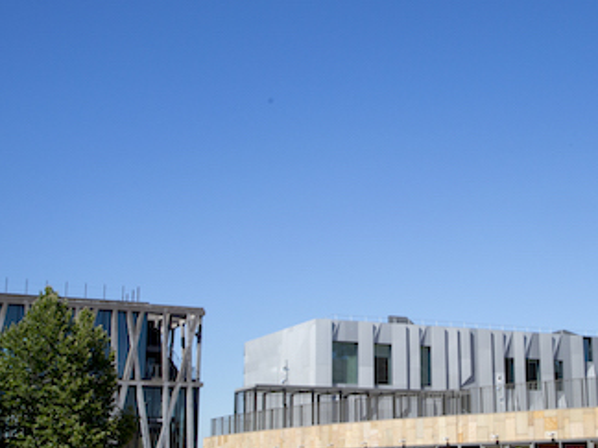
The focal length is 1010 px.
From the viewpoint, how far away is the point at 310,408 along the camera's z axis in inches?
1779

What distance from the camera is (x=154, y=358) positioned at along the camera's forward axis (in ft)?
250

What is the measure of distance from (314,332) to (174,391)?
47.8 feet

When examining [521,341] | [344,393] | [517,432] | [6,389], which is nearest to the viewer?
[517,432]

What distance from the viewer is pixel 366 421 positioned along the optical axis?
40755 mm

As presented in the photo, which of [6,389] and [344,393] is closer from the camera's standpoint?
[6,389]

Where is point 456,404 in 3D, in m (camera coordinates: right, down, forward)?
(5.94, 6.82, 37.71)

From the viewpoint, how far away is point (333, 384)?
65.2m

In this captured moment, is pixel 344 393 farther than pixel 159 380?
No

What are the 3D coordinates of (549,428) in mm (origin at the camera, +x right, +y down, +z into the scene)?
(8230, 6754, 32723)

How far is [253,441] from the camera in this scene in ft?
161

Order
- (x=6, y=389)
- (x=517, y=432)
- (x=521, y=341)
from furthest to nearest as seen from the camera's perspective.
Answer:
(x=521, y=341) → (x=6, y=389) → (x=517, y=432)

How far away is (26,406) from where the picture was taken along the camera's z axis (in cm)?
5034

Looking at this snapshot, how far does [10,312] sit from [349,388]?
2471 centimetres

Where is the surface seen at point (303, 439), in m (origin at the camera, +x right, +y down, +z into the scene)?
(0.22, 9.53, 44.68)

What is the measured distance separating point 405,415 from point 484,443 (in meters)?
5.58

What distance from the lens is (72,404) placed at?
49.8 meters

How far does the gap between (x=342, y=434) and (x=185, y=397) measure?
115 ft

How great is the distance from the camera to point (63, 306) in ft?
172

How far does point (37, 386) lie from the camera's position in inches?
1992

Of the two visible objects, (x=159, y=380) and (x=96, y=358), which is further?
(x=159, y=380)

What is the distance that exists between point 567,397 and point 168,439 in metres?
44.6

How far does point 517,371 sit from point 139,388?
27.1 meters
